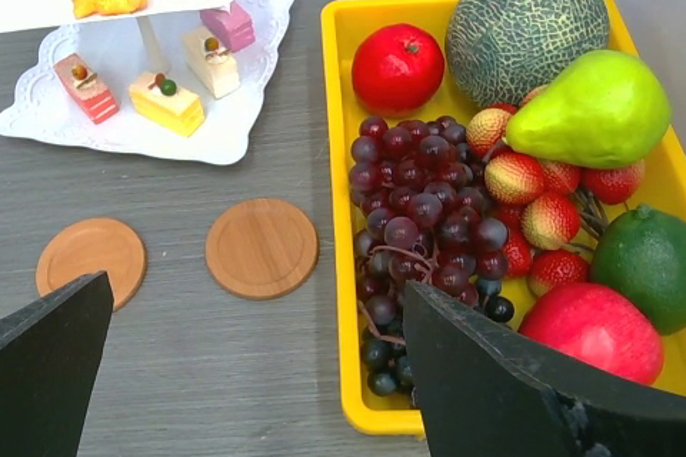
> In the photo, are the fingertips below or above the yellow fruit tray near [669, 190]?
Below.
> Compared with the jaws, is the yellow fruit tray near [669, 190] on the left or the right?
Right.
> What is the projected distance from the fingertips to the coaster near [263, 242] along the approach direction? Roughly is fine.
19 centimetres.
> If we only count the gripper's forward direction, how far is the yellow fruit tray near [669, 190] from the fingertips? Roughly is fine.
18 centimetres.
